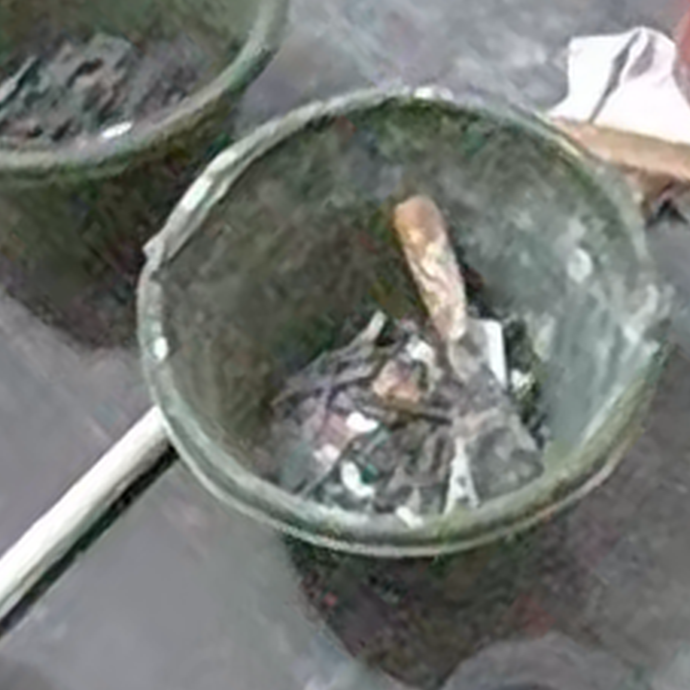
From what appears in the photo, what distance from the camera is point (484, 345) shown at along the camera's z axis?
0.971 m

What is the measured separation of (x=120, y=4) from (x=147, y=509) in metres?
0.343

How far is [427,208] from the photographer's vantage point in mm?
932

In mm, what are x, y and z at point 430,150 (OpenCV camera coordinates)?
(47, -107, 929)

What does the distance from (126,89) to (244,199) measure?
22.6 cm

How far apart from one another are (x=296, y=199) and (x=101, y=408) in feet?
0.614

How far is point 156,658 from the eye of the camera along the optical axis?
0.936m

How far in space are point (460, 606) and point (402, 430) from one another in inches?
4.44

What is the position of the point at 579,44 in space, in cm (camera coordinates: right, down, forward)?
(15.5, -19.9, 111.9)

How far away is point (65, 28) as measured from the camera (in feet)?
3.648

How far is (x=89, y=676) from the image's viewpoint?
3.077ft

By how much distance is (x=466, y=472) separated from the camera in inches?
36.88

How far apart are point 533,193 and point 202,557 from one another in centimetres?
27.3

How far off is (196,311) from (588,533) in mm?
252

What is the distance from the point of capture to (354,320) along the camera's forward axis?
1021 millimetres

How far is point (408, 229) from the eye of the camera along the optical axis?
927mm

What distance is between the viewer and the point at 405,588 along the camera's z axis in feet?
3.056

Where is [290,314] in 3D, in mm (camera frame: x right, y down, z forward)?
(-31, -17, 961)
